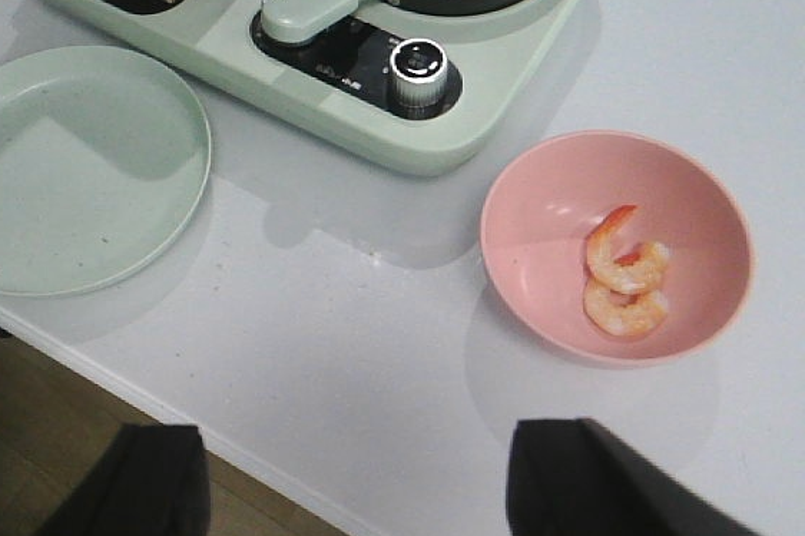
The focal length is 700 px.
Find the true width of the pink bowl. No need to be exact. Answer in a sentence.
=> The real width of the pink bowl is roughly 13 cm.
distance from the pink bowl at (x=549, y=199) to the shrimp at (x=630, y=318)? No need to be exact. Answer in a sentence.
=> A straight line from the pink bowl at (x=549, y=199) to the shrimp at (x=630, y=318) would be 8 cm long.
